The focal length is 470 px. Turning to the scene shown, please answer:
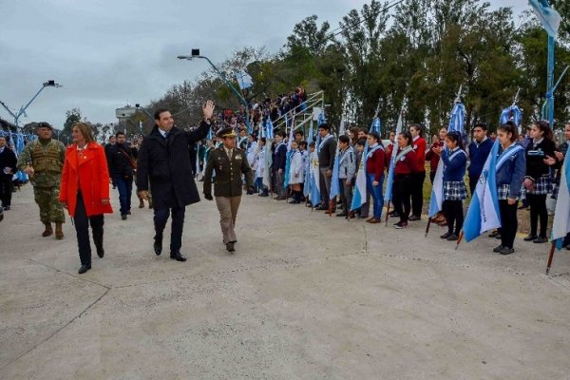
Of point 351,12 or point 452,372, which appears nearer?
point 452,372

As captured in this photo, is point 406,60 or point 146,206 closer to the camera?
point 146,206

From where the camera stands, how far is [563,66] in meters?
31.4

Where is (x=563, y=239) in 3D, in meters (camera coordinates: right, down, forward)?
(3.94, 0.70, 6.68)

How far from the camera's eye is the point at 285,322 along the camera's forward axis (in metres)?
4.18

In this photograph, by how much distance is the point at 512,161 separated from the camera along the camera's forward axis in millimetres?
6371

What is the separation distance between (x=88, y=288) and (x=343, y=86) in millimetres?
38478

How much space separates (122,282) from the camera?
5461 mm

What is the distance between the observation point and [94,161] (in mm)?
6141

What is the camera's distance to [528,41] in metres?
32.8

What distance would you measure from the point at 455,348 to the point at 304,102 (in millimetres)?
21592

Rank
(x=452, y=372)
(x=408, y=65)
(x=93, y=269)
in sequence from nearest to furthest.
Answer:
(x=452, y=372) < (x=93, y=269) < (x=408, y=65)

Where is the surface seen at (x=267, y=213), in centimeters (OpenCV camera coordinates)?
(-39, 52, 1062)

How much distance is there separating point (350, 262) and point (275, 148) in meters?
7.91

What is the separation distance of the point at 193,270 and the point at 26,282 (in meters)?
1.94

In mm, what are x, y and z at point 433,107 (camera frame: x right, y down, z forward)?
(10561, -5837, 33594)

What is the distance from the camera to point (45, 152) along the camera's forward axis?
319 inches

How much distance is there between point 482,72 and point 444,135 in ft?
83.2

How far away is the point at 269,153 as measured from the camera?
14.3 meters

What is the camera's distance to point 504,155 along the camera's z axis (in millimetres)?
6477

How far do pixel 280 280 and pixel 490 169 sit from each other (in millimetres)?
3362

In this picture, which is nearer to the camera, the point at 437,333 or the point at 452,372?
the point at 452,372

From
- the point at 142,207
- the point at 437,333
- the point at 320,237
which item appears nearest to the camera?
the point at 437,333
